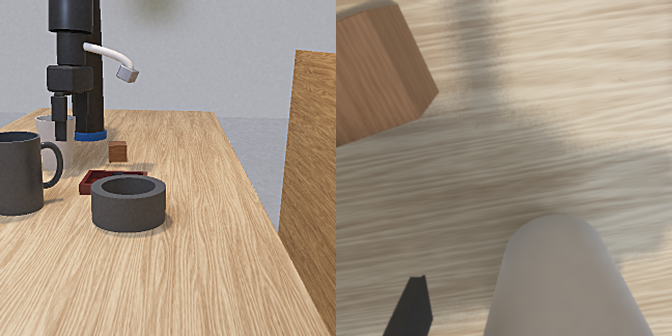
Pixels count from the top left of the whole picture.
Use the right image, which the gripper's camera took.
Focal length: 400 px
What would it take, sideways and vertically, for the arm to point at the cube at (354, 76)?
left by 2.9 inches, up by 2.8 inches
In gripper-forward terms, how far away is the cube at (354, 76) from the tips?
0.9 inches
